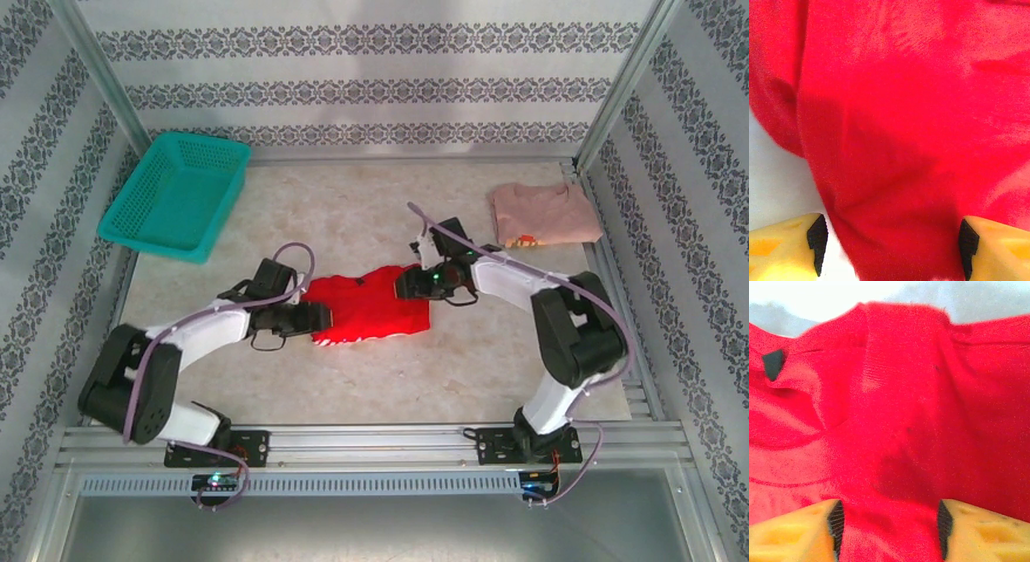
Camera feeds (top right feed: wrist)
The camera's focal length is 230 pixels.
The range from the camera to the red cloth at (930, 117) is 99 mm.
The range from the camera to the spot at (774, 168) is 94 mm.
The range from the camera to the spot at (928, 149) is 99 mm.
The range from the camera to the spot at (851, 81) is 89 mm.
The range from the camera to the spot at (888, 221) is 95 mm.
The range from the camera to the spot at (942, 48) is 97 mm.
